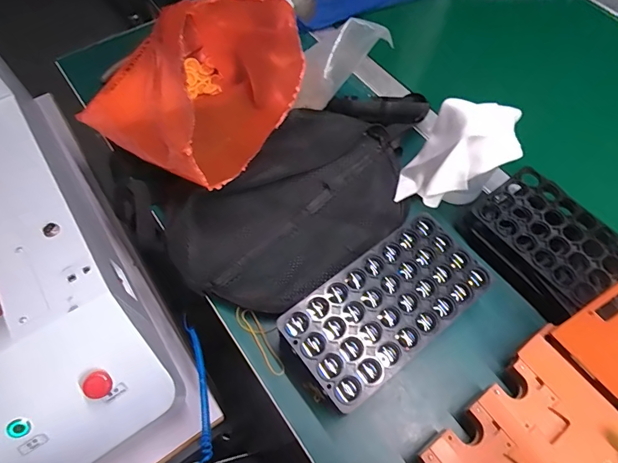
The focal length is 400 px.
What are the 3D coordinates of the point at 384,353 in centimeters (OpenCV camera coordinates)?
(6.7, 10.8, 35.6)

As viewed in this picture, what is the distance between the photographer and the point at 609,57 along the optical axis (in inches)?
29.28

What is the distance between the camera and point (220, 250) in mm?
436

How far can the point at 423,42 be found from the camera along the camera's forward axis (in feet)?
3.65

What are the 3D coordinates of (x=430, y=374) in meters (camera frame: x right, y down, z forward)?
(0.121, 0.142, 0.400)

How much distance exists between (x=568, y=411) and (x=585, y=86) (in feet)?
2.35

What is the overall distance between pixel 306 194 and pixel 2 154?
568 millimetres

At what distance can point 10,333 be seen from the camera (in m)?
0.43

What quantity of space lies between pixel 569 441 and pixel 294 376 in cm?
24.5

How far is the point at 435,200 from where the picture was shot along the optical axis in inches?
18.31

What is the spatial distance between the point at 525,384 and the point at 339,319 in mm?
178

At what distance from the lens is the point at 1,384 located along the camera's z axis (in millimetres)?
426

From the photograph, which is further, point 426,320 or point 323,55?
point 323,55

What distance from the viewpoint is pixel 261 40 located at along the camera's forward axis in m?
0.50

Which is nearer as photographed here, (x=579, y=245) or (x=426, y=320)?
(x=426, y=320)

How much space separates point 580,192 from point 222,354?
95.8 cm

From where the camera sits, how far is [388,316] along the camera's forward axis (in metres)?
0.37

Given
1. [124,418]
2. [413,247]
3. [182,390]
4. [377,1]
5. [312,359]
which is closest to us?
[312,359]

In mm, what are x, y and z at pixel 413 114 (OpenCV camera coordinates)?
(132, -149, 512)

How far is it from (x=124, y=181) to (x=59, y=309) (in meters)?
0.17

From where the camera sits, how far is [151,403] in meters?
0.49

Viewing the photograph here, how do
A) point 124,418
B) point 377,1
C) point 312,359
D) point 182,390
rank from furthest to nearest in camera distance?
1. point 377,1
2. point 182,390
3. point 124,418
4. point 312,359

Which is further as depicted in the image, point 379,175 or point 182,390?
point 182,390
